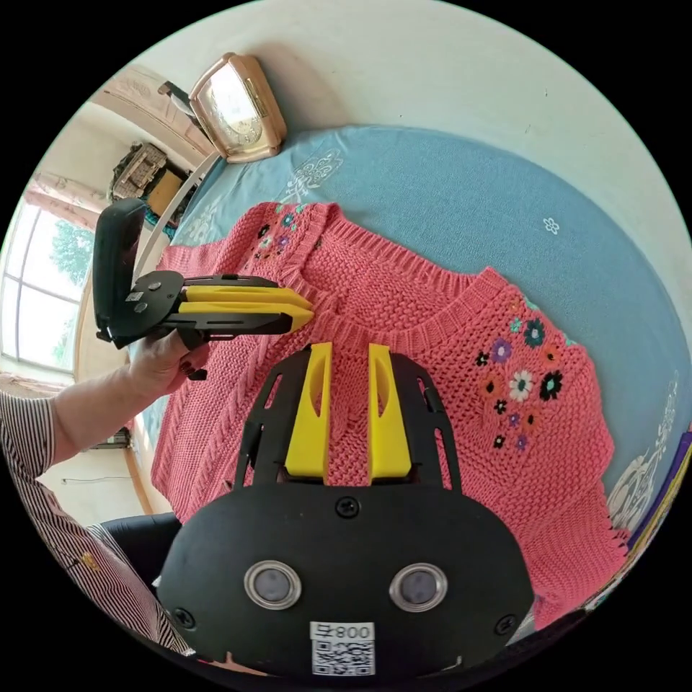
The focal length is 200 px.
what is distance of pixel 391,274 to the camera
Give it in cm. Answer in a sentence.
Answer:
The camera sees pixel 391,274 at a depth of 19.2 centimetres.
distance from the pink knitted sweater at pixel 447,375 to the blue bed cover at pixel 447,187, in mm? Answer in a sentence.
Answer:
A string stretched from the pink knitted sweater at pixel 447,375 to the blue bed cover at pixel 447,187 would measure 223 millimetres.
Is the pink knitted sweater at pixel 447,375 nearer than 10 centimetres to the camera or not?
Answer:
No
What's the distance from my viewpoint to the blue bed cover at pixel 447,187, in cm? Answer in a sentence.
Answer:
From where the picture was taken, the blue bed cover at pixel 447,187 is about 17.9 centimetres away.
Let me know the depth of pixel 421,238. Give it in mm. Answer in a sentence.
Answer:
The range from the camera to pixel 421,238 is 187 millimetres.
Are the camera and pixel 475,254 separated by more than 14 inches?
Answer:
No
